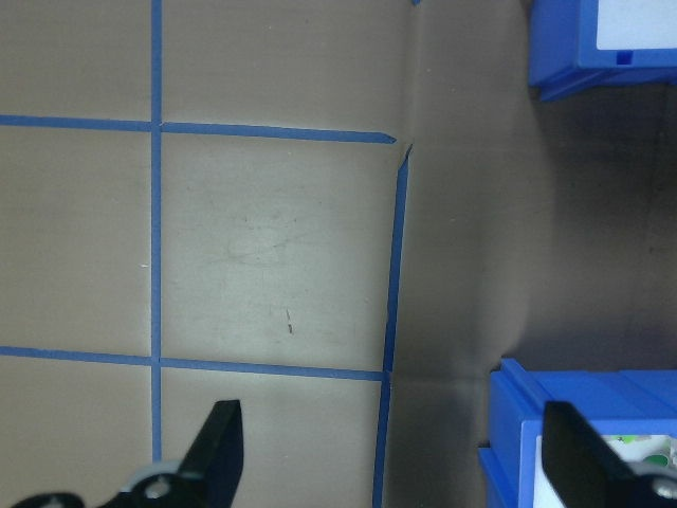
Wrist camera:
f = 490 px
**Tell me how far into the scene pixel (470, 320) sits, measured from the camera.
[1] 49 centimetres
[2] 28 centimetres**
1

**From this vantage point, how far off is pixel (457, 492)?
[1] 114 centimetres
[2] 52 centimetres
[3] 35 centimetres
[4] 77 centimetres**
2

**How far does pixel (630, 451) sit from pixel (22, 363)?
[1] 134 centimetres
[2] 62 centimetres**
2

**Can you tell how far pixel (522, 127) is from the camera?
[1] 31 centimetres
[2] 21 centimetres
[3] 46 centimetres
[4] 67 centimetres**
3

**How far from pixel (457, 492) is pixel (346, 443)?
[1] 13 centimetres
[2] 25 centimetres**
1

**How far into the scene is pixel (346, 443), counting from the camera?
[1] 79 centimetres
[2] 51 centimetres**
2

